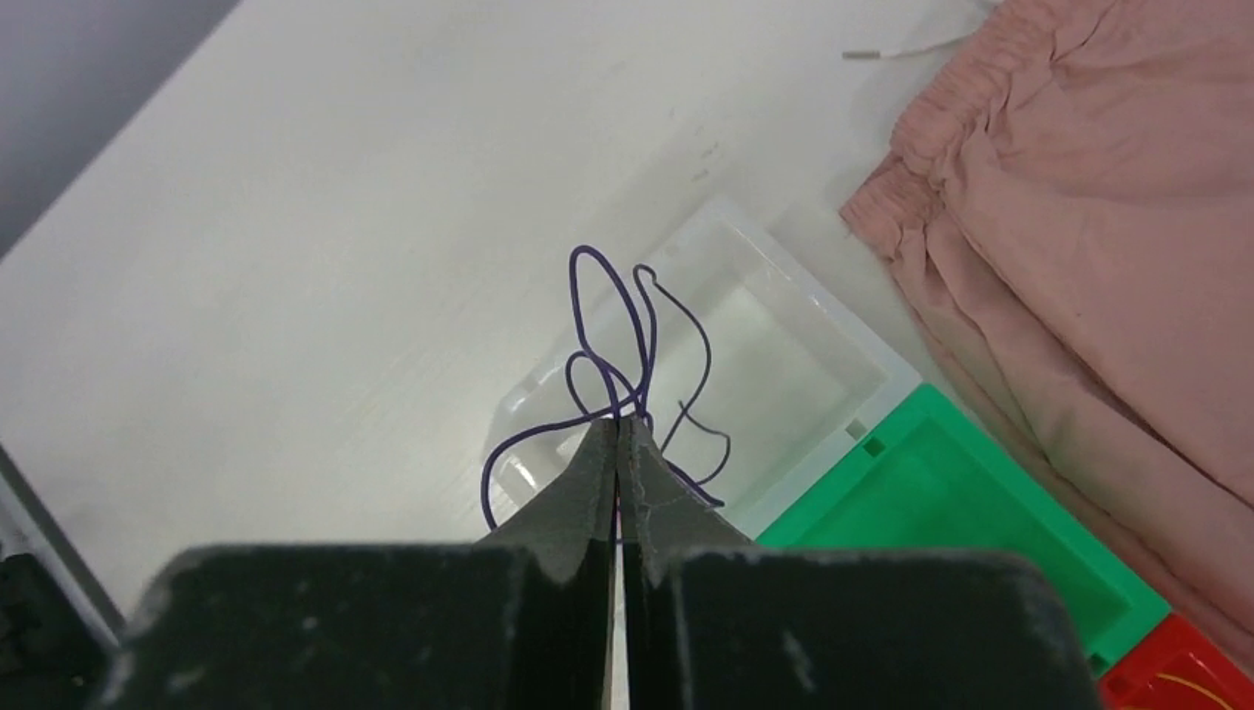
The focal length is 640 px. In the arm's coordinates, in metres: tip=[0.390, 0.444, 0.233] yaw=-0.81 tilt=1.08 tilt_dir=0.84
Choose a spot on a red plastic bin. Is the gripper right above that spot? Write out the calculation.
Red plastic bin: pixel (1177, 673)
Going straight down, the gripper lands at: (681, 457)
Offset right in the image ≈ 0.192 m
Offset up in the image ≈ -0.085 m
Image right, in the arm's axes = (cos(yaw), sin(yaw)) = (cos(-0.81), sin(-0.81)) = (0.689, -0.724)
Image up, in the arm's axes = (-sin(yaw), cos(yaw)) = (0.724, 0.689)
Move = offset right * image right + offset up * image up = 0.192 * (0.689, -0.724) + (-0.085) * (0.724, 0.689) = (0.071, -0.198) m
New position = tip + move = (0.390, 0.444) + (0.071, -0.198) = (0.461, 0.246) m
Distance to move = sqrt(0.071^2 + (-0.198)^2) = 0.210 m
Lined up (within 0.02 m)? 0.210 >= 0.02, so no
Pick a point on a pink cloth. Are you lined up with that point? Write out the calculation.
Pink cloth: pixel (1052, 207)
Going straight down, the gripper lands at: (681, 457)
Offset right in the image ≈ 0.176 m
Offset up in the image ≈ 0.109 m
Image right, in the arm's axes = (cos(yaw), sin(yaw)) = (cos(-0.81), sin(-0.81)) = (0.689, -0.724)
Image up, in the arm's axes = (-sin(yaw), cos(yaw)) = (0.724, 0.689)
Move = offset right * image right + offset up * image up = 0.176 * (0.689, -0.724) + 0.109 * (0.724, 0.689) = (0.200, -0.052) m
New position = tip + move = (0.390, 0.444) + (0.200, -0.052) = (0.590, 0.392) m
Distance to move = sqrt(0.200^2 + (-0.052)^2) = 0.207 m
Lined up (within 0.02 m)? 0.207 >= 0.02, so no
